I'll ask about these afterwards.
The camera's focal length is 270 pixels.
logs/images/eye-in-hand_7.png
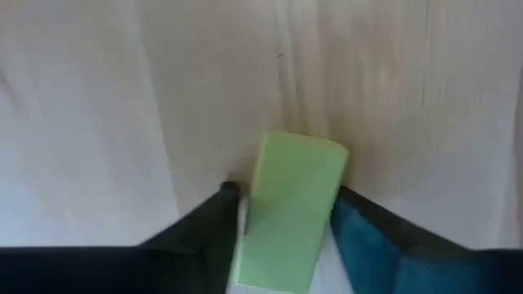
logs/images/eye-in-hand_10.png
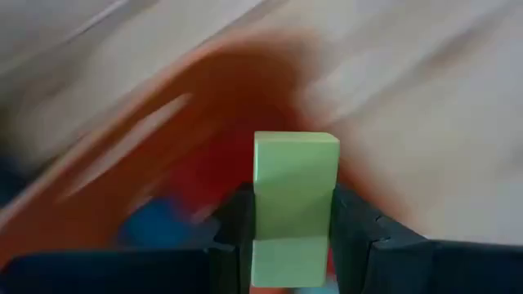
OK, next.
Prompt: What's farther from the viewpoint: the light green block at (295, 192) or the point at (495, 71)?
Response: Looking at the light green block at (295, 192) and the point at (495, 71), the one further back is the point at (495, 71).

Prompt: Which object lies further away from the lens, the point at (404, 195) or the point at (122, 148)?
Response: As for the point at (404, 195) and the point at (122, 148), the farther away is the point at (404, 195).

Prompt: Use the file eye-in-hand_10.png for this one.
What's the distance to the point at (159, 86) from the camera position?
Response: The camera is separated from the point at (159, 86) by 16.2 cm.

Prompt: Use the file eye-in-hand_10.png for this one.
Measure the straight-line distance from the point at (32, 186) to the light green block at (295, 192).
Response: The segment joining the point at (32, 186) and the light green block at (295, 192) has a length of 15.5 cm.

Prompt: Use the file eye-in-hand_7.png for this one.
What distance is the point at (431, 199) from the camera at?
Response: The image puts the point at (431, 199) at a depth of 9.1 cm.

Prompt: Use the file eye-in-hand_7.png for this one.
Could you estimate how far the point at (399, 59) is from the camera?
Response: The z-distance from the camera to the point at (399, 59) is 7.7 cm.

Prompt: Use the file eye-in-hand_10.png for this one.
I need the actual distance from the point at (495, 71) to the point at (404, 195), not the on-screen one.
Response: A straight line from the point at (495, 71) to the point at (404, 195) would be 12.6 cm long.

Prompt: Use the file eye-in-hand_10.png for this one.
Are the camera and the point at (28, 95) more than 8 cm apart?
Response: yes

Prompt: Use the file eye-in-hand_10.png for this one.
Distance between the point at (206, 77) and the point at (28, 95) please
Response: The segment joining the point at (206, 77) and the point at (28, 95) has a length of 10.0 cm.

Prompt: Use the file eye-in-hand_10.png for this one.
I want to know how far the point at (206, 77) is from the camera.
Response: The image puts the point at (206, 77) at a depth of 16.7 cm.

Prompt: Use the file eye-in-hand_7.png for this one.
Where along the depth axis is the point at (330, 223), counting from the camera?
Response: The distance between the lens and the point at (330, 223) is 9.8 cm.

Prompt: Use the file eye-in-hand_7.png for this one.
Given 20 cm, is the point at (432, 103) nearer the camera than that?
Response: yes

